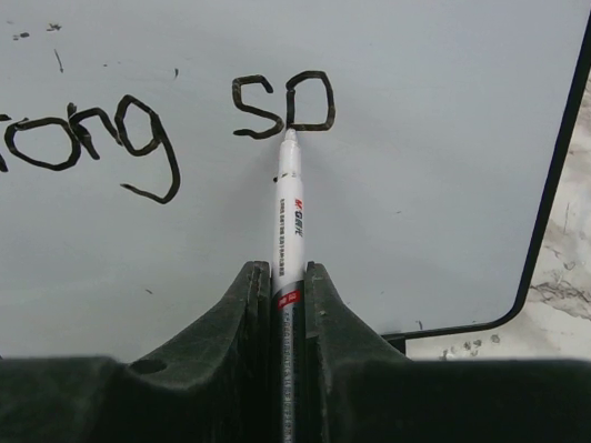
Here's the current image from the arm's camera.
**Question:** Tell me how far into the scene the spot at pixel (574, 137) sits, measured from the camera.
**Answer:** Approximately 339 mm

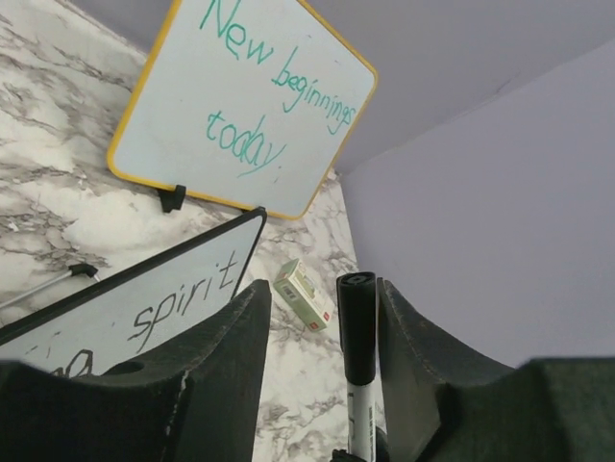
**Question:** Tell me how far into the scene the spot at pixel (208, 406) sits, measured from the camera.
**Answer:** Approximately 74 mm

